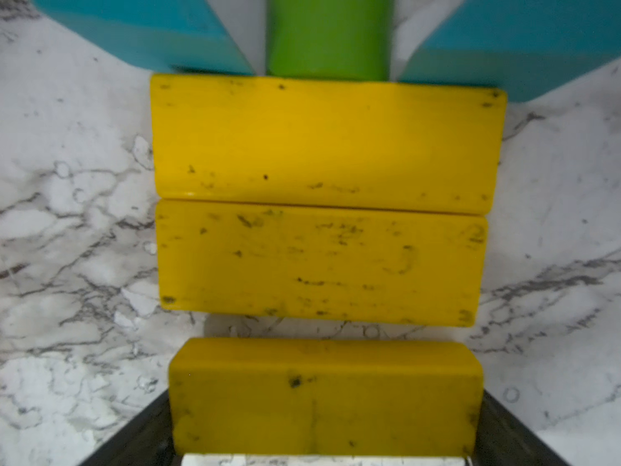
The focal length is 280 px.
What depth would a depth sensor at the camera report for the teal triangles at pixel (144, 30) (meters)? Answer: roughly 0.057 metres
State the lateral offset of the lime-green stub at pixel (327, 38) with respect to the gripper tips. In meters, please. Answer: left 0.001 metres
Move the jaws to point at the teal triangles at pixel (144, 30): how far each way (meters)? Answer: left 0.038 metres and up 0.099 metres
